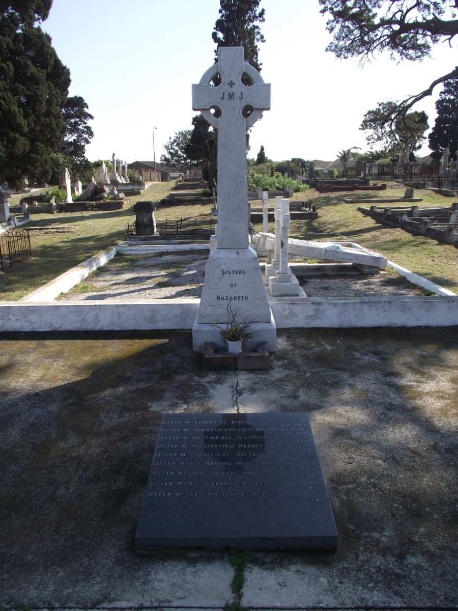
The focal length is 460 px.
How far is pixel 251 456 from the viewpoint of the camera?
2.94 m

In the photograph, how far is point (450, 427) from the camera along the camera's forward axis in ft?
12.0

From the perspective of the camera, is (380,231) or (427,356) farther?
(380,231)

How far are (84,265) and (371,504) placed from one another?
929 centimetres

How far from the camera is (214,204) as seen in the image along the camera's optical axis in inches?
1061

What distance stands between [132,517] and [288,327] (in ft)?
11.8

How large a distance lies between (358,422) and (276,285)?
4410mm

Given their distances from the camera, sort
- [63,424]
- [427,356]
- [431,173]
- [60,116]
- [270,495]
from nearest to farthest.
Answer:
[270,495] → [63,424] → [427,356] → [60,116] → [431,173]

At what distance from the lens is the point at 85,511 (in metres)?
2.84

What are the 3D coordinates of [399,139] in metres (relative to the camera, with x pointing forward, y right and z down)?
(27.62, 10.21, -9.91)

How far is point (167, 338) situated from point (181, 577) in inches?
136

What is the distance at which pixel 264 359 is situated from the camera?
474cm

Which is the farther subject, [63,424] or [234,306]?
[234,306]

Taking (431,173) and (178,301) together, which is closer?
(178,301)

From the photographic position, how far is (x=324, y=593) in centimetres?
226

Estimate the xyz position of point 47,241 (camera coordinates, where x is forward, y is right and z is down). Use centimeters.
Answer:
(1748, -689, -242)

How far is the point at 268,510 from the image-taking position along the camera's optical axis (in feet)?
8.40

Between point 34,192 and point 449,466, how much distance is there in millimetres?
46077

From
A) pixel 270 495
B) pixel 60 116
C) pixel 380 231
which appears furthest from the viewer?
pixel 60 116

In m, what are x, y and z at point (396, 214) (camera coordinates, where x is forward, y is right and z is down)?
(18.92, 6.87, -3.74)

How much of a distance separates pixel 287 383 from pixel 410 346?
1778mm

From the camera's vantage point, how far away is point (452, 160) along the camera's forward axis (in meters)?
51.4

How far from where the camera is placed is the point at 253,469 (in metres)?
2.83
